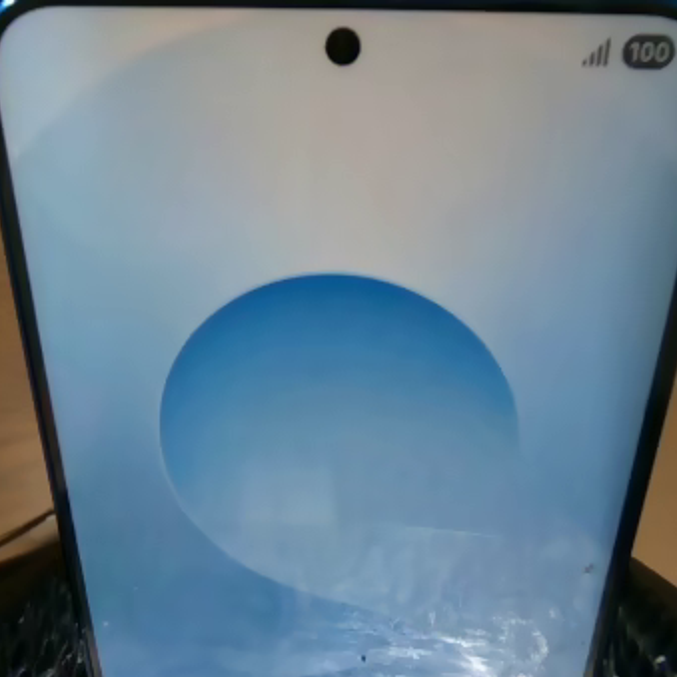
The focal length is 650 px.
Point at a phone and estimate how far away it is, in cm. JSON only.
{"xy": [356, 208], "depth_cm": 6.7}
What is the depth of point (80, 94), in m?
0.06
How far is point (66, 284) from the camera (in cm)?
7.1
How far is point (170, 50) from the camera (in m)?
0.06
